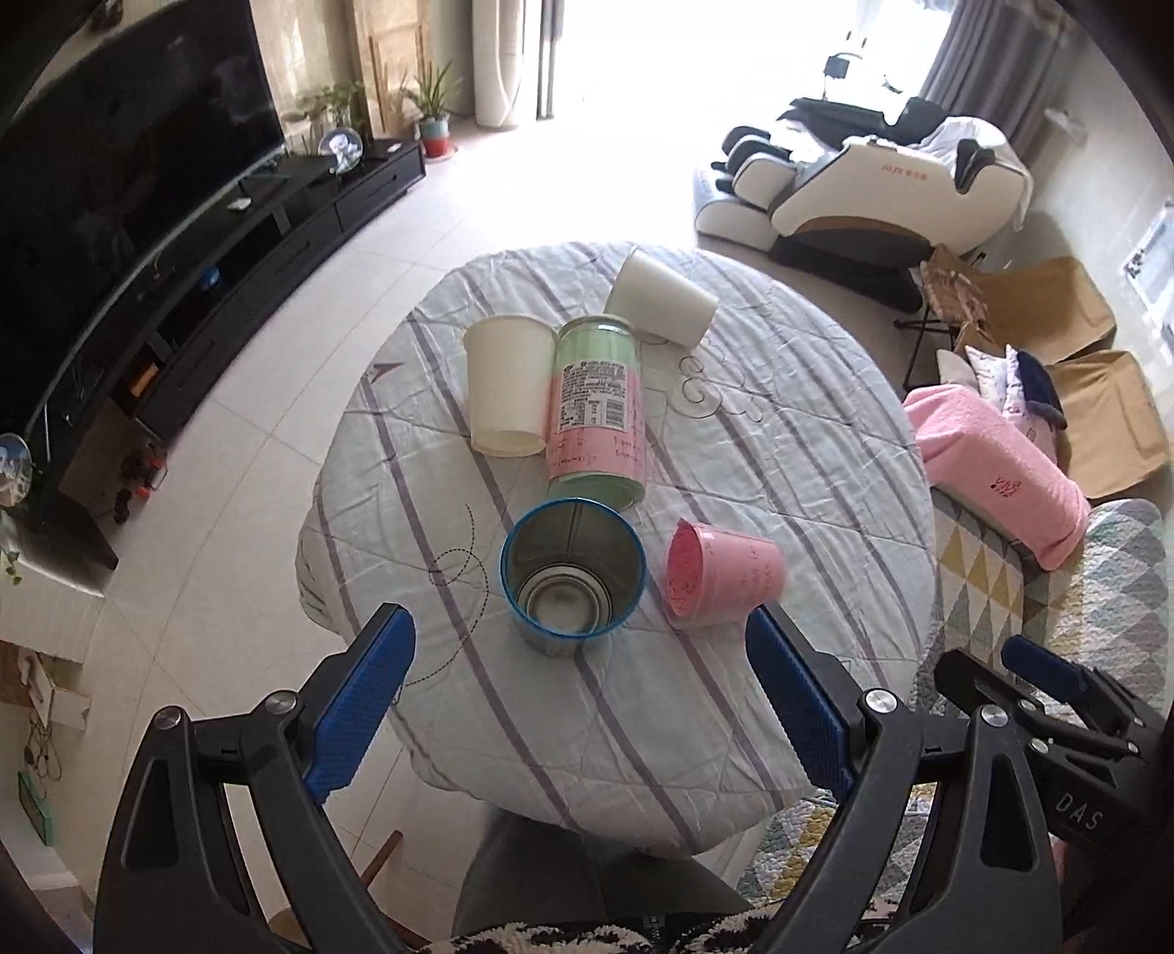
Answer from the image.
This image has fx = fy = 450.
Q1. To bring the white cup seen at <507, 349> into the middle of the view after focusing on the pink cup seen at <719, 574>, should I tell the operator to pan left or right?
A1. Left.

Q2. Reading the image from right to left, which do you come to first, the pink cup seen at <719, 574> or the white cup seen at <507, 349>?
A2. The pink cup.

